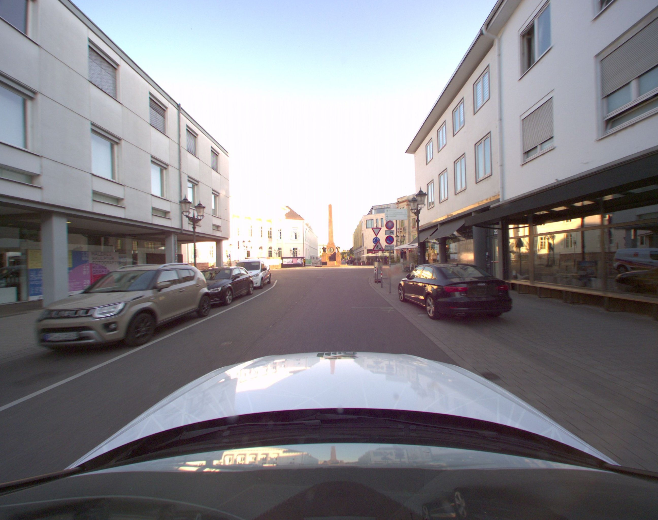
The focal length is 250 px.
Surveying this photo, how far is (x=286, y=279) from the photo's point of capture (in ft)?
66.3

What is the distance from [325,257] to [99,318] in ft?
134

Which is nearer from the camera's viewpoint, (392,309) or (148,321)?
(148,321)

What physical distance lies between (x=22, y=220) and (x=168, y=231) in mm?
6023

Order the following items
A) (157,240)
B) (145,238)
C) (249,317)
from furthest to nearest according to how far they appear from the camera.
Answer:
1. (157,240)
2. (145,238)
3. (249,317)

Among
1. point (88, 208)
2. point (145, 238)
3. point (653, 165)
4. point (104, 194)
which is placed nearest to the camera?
point (653, 165)

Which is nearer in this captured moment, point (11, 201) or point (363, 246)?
point (11, 201)

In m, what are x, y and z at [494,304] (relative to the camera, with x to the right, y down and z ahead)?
(3.59, 1.01, 5.51)

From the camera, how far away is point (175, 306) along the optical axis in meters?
5.85

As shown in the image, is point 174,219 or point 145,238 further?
point 145,238

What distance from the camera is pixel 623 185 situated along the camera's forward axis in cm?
503

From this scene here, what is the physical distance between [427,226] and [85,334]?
64.7 ft

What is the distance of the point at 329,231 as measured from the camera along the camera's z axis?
4610 cm

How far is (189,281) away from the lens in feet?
21.7

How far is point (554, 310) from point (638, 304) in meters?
1.71

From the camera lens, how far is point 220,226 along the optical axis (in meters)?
21.2

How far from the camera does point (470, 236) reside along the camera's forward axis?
1423 centimetres

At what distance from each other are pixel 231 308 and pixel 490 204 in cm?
1201

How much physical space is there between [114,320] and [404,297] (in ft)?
25.3

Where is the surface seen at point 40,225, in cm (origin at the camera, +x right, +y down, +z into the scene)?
(-1342, -147, 1129)

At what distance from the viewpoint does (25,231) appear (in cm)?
1188

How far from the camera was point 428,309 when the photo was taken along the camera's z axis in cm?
646

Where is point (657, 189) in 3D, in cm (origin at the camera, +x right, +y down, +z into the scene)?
(887, -187, 674)
